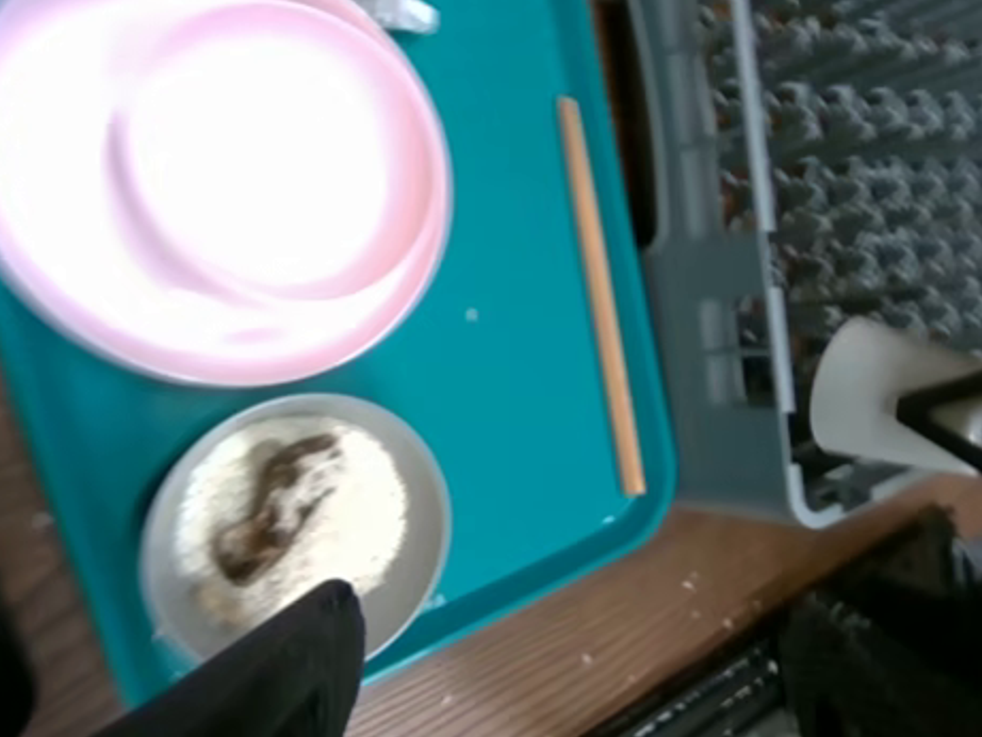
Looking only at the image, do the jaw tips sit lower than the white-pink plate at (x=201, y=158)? Yes
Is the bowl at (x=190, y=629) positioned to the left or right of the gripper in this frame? Left
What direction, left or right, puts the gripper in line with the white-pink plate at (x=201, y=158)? Left
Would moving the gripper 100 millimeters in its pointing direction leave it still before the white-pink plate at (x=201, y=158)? Yes
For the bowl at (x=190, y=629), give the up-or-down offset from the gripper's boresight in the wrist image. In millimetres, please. Down by 145 millimeters
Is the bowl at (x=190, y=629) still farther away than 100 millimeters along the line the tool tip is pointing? Yes
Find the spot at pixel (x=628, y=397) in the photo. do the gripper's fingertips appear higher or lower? Lower
